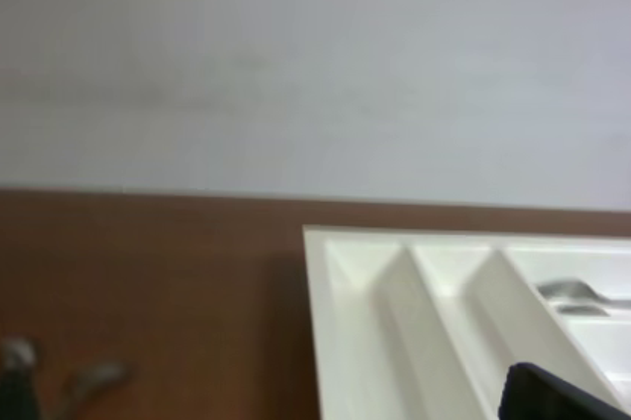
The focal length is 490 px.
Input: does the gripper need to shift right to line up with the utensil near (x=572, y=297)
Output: yes
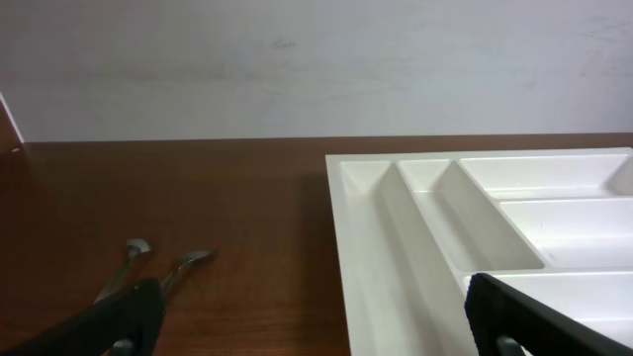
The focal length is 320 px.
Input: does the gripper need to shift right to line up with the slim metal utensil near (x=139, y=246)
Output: no
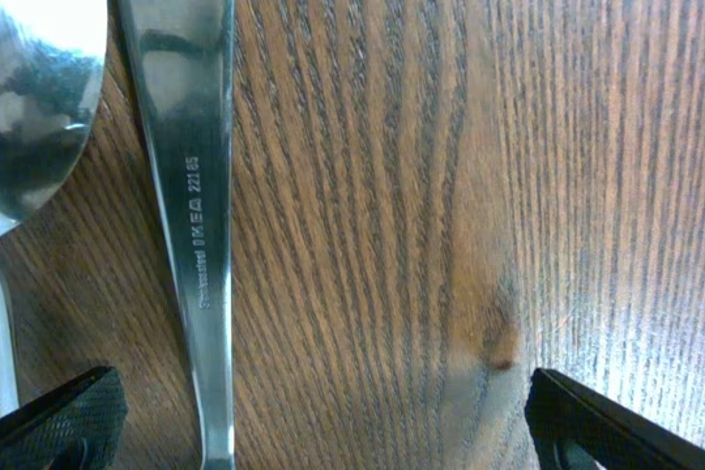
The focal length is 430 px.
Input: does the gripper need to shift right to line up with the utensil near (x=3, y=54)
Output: no
